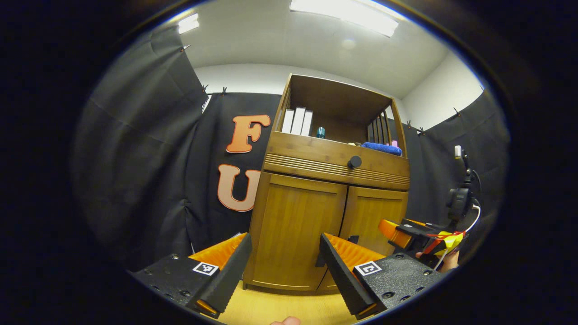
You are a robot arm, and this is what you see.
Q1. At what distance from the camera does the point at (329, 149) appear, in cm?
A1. Somewhere near 45.0 cm.

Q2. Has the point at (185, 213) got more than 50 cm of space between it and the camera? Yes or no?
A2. yes

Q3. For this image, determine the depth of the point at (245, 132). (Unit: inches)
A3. 35.8 in.

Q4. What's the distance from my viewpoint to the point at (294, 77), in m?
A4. 0.660 m or so.

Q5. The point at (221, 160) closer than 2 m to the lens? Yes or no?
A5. yes

